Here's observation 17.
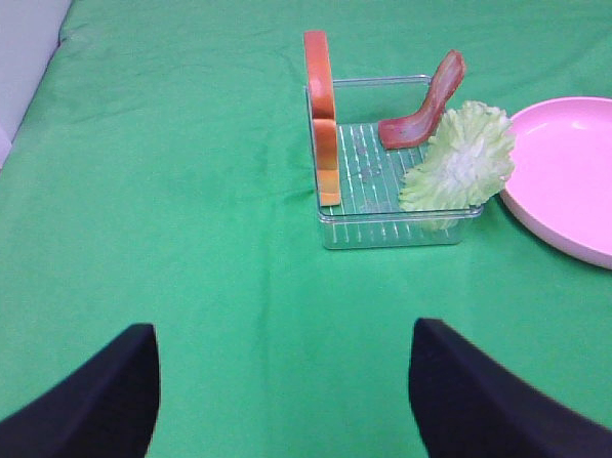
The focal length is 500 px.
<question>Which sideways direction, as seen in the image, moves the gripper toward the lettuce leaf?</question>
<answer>right</answer>
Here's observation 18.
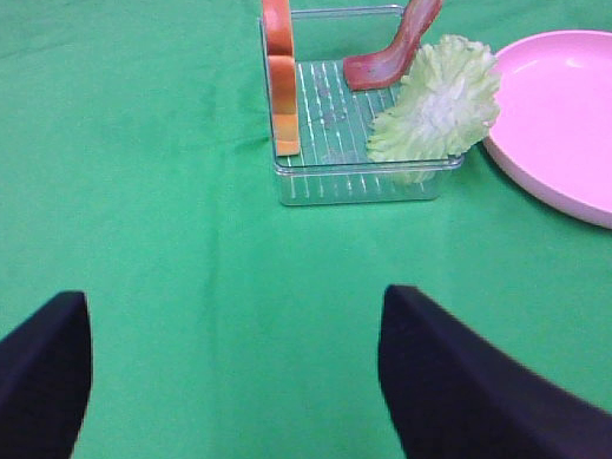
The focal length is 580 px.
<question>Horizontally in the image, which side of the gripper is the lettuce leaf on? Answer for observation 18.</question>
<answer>right</answer>
